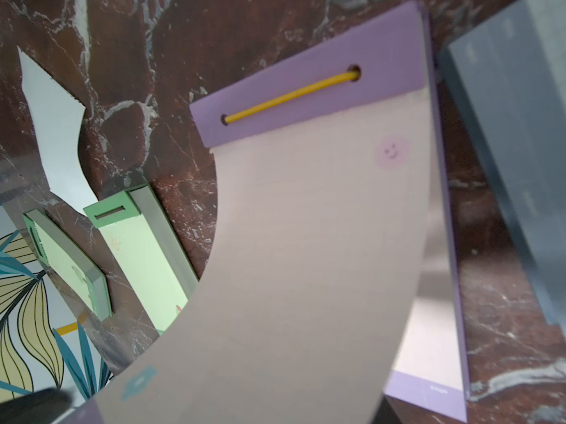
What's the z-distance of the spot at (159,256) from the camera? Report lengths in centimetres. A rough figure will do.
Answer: around 21cm
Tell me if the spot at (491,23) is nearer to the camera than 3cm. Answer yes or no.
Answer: no
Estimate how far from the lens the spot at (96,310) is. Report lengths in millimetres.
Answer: around 381mm
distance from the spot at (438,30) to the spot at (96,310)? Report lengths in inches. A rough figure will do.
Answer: around 18in
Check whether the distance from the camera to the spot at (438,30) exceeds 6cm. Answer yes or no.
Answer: yes
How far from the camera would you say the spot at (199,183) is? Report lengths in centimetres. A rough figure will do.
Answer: around 17cm
